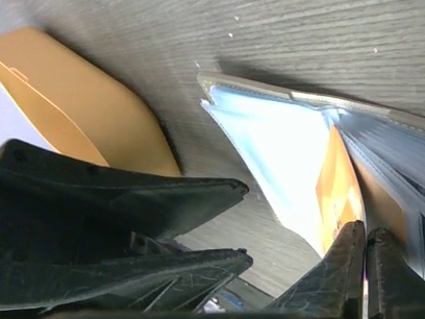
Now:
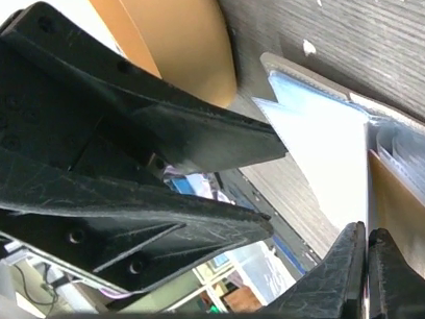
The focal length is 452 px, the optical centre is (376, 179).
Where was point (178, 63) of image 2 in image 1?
[122, 154]
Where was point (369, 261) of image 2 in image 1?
on the gripper
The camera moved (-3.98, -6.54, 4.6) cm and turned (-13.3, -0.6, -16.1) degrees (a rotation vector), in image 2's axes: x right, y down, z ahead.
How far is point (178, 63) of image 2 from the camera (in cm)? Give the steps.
In image 1: (122, 154)
Lens distortion: small
Without the rotation = (122, 154) rotated by (13.3, 0.6, 16.1) degrees = (146, -27)
Parallax in y = -27 - 63 = -90 px
Pixels from centre = -27 - 179 = -206 px
Depth = (focal length × move down - pixels from centre × move ahead) / parallax = (452 × (-6.54) - (-206) × 4.6) / (-90) = (-2956.08 - (-947.6)) / (-90) = -2008.48 / (-90) = 22.3 cm
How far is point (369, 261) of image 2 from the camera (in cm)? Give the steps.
In image 1: it moves with the camera, so can't triangulate
Estimated depth ≈ 11.3 cm
